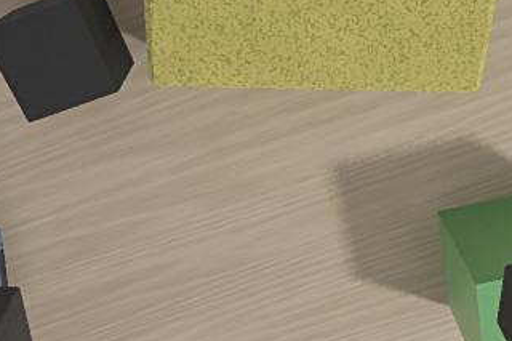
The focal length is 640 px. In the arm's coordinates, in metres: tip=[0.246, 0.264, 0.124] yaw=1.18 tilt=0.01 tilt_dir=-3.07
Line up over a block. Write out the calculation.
Block: at (60, 52)
Spot straight below the gripper: (258, 105)
Offset right in the image ≈ -0.058 m
Offset up in the image ≈ 0.031 m
Image right, in the arm's axes = (cos(yaw), sin(yaw)) = (cos(1.18), sin(1.18)) = (0.381, 0.925)
Image up, in the arm's axes = (-sin(yaw), cos(yaw)) = (-0.925, 0.381)
Move = offset right · image right + offset up · image up = -0.058 · (0.381, 0.925) + 0.031 · (-0.925, 0.381) = (-0.051, -0.042) m
Goal = tip + move = (0.246, 0.264) + (-0.051, -0.042) = (0.195, 0.222) m
Distance to move = √((-0.051)² + (-0.042)²) = 0.066 m
Lined up before the move (within 0.02 m)? 0.066 ≥ 0.02, so no
